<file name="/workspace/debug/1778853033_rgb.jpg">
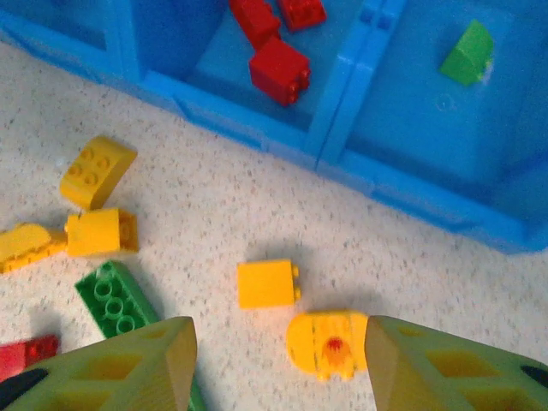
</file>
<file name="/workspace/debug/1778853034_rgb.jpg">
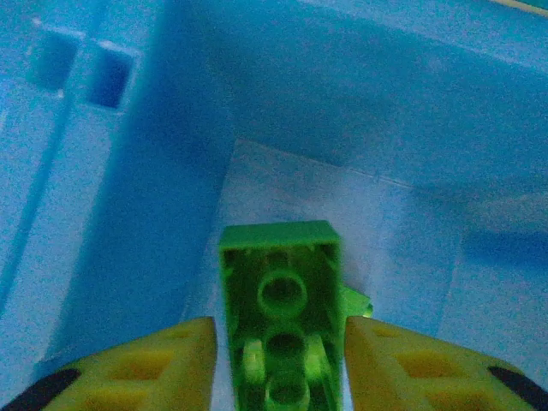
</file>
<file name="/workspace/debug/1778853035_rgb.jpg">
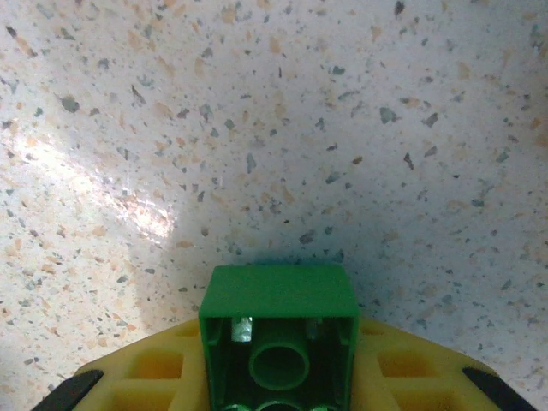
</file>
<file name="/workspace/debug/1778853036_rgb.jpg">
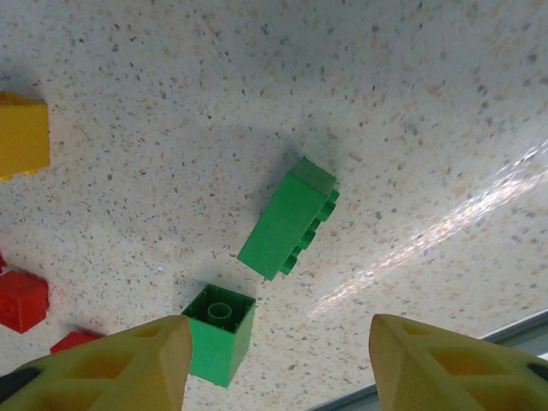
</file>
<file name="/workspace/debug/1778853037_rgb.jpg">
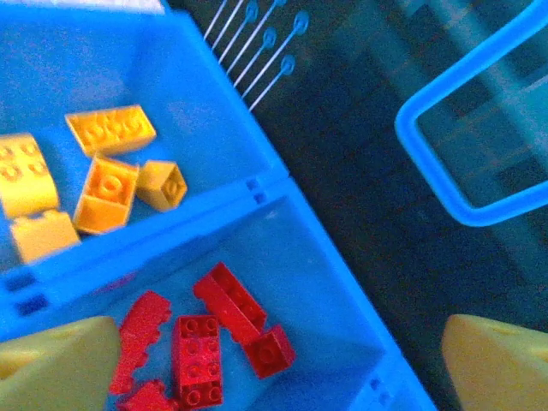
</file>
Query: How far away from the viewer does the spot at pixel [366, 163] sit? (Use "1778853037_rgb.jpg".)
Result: That's 0.351 meters.
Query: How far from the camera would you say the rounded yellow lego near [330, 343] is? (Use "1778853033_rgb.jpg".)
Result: Close to 0.221 meters.
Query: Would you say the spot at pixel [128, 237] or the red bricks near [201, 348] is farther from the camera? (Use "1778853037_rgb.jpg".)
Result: That's the red bricks near [201, 348].
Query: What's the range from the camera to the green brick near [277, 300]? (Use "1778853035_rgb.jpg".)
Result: I'd say 0.072 meters.
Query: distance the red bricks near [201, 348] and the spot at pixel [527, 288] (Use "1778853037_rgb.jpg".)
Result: Close to 0.285 meters.
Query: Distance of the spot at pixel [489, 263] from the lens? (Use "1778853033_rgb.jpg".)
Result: 0.261 meters from the camera.
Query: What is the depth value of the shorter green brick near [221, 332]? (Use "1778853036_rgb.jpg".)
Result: 0.168 meters, roughly.
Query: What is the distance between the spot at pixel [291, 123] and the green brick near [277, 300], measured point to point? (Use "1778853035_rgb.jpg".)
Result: Best guess: 0.039 meters.
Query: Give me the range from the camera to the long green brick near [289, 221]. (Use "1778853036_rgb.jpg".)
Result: 0.137 meters or so.
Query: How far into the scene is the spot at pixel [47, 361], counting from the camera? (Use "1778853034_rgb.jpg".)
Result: It's roughly 0.063 meters from the lens.
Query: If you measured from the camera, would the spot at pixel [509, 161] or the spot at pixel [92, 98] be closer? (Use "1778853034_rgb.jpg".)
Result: It looks like the spot at pixel [92, 98] is nearer.
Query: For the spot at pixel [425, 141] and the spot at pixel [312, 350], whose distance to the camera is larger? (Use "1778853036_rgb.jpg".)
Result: The spot at pixel [312, 350] is the more distant one.
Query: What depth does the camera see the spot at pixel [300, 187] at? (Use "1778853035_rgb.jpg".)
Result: I'd estimate 0.080 meters.
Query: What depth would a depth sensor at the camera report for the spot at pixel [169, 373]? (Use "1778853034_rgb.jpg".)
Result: The camera is 0.062 meters from the spot at pixel [169, 373].
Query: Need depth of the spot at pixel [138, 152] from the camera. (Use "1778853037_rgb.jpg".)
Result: Somewhere near 0.302 meters.
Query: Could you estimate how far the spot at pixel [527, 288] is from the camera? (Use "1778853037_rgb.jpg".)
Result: Approximately 0.296 meters.
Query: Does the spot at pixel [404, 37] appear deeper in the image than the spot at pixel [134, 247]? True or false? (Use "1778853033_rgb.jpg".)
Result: True
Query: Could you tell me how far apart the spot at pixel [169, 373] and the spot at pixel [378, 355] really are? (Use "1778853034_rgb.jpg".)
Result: 0.041 meters or so.
